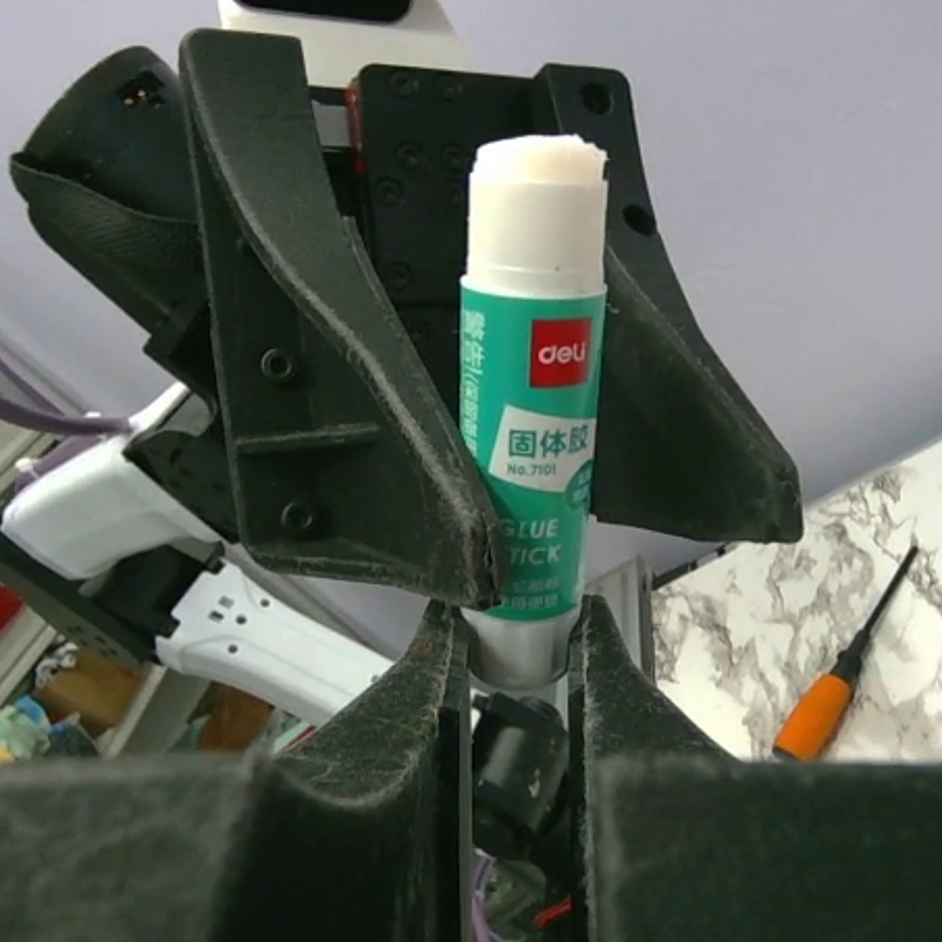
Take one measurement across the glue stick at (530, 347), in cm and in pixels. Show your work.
Actual size ~ 7.6 cm
Edge pixels: (518, 689), (539, 137)
Apparent size = sqrt((539 - 518)**2 + (689 - 137)**2) = 552 px
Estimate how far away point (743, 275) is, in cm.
62.5
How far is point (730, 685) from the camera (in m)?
0.61
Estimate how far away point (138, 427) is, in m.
0.36
